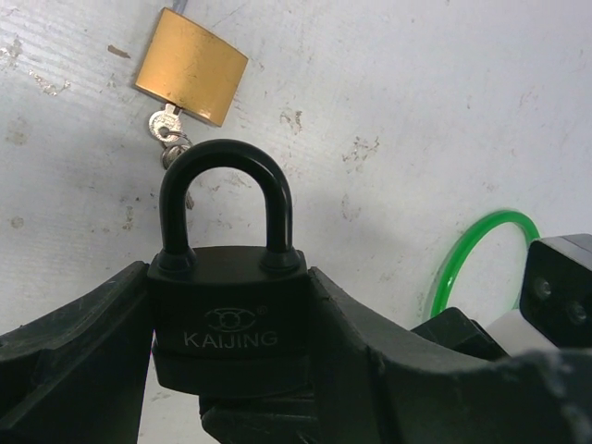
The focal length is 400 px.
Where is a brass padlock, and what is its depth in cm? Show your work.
Location: (191, 73)
Edges: (149, 46), (236, 89)
Size in pixels = sqrt((236 - 149)^2 + (89 - 46)^2) = 97 px
Physical size ≈ 5.5 cm
Distance = focal length * physical size / size in pixels = 400 * 5.5 / 97 = 22.7 cm
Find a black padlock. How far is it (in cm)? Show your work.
Location: (226, 290)
Edges: (149, 269), (306, 267)
Size in pixels = sqrt((306 - 149)^2 + (269 - 267)^2) = 157 px
Physical size ≈ 5.1 cm
Distance = focal length * physical size / size in pixels = 400 * 5.1 / 157 = 13.0 cm
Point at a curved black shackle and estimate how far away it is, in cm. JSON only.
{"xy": [220, 153], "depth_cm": 11.5}
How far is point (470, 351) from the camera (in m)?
0.168
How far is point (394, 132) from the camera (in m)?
0.328
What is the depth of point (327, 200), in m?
0.317
